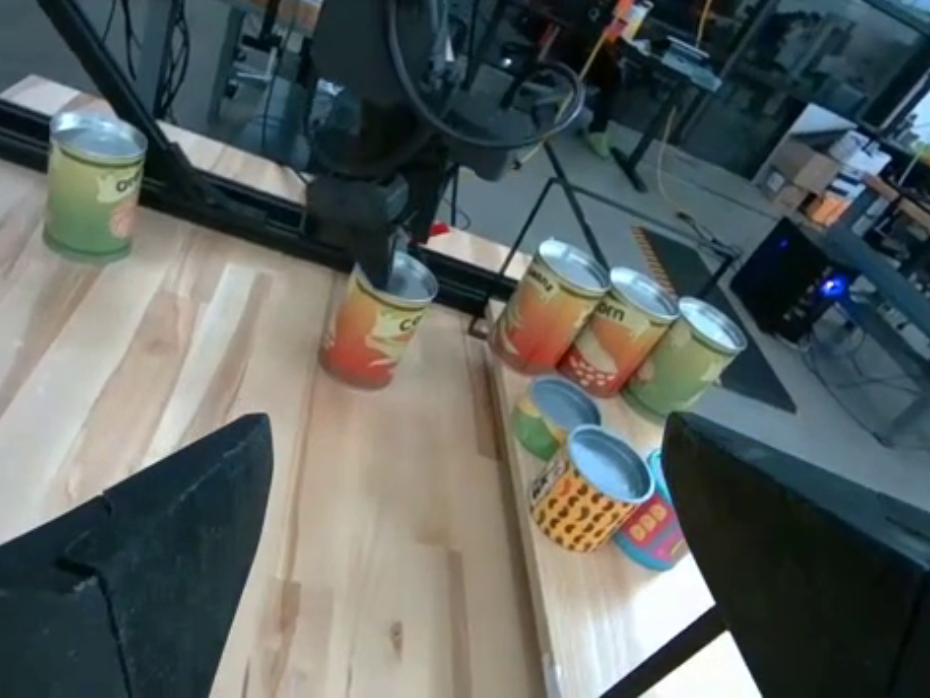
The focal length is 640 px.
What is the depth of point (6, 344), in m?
0.43
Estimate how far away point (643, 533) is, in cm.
43.3
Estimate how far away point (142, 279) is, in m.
0.53
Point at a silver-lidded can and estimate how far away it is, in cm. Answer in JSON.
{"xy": [97, 142], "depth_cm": 48.1}
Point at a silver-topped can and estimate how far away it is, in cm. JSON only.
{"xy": [700, 344], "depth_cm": 53.7}
